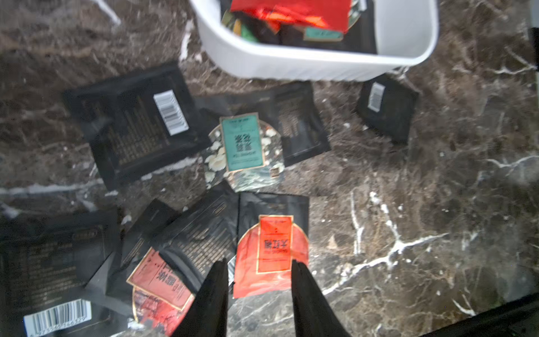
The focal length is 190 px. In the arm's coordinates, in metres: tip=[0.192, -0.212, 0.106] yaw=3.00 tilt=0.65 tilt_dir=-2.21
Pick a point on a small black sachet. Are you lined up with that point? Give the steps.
Small black sachet: at (386, 103)
Going straight down, the gripper lands at: (233, 229)
Error right in the picture ~ 0.200 m
Error up in the picture ~ 0.138 m
Picture right, in the arm's axes = (cos(yaw), sin(yaw)) = (cos(3.00), sin(3.00)) = (-0.990, 0.141)
Picture up, in the arm's axes = (-sin(yaw), cos(yaw)) = (-0.141, -0.990)
Move = error right * picture right + error up * picture up = 0.200 * (-0.990, 0.141) + 0.138 * (-0.141, -0.990) = (-0.217, -0.108) m
New position = tip + move = (0.192, -0.212) + (-0.217, -0.108) = (-0.025, -0.320) m
Distance to move = sqrt((-0.217)**2 + (-0.108)**2) = 0.242 m
Lined up (within 0.02 m)? 0.242 >= 0.02, so no
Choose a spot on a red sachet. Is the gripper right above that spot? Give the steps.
Red sachet: at (324, 14)
Going straight down, the gripper lands at: (233, 229)
Error right in the picture ~ 0.065 m
Error up in the picture ~ 0.174 m
Picture right, in the arm's axes = (cos(yaw), sin(yaw)) = (cos(3.00), sin(3.00)) = (-0.990, 0.141)
Picture up, in the arm's axes = (-sin(yaw), cos(yaw)) = (-0.141, -0.990)
Move = error right * picture right + error up * picture up = 0.065 * (-0.990, 0.141) + 0.174 * (-0.141, -0.990) = (-0.089, -0.163) m
New position = tip + move = (0.192, -0.212) + (-0.089, -0.163) = (0.103, -0.375) m
Distance to move = sqrt((-0.089)**2 + (-0.163)**2) = 0.186 m
Lined up (within 0.02 m)? 0.186 >= 0.02, so no
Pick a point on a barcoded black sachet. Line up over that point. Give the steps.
Barcoded black sachet: at (135, 114)
Going straight down, the gripper lands at: (233, 229)
Error right in the picture ~ -0.083 m
Error up in the picture ~ 0.095 m
Picture right, in the arm's axes = (cos(yaw), sin(yaw)) = (cos(3.00), sin(3.00)) = (-0.990, 0.141)
Picture up, in the arm's axes = (-sin(yaw), cos(yaw)) = (-0.141, -0.990)
Move = error right * picture right + error up * picture up = -0.083 * (-0.990, 0.141) + 0.095 * (-0.141, -0.990) = (0.069, -0.106) m
New position = tip + move = (0.192, -0.212) + (0.069, -0.106) = (0.261, -0.318) m
Distance to move = sqrt(0.069**2 + (-0.106)**2) = 0.126 m
Lined up before the move (within 0.02 m)? 0.126 >= 0.02, so no
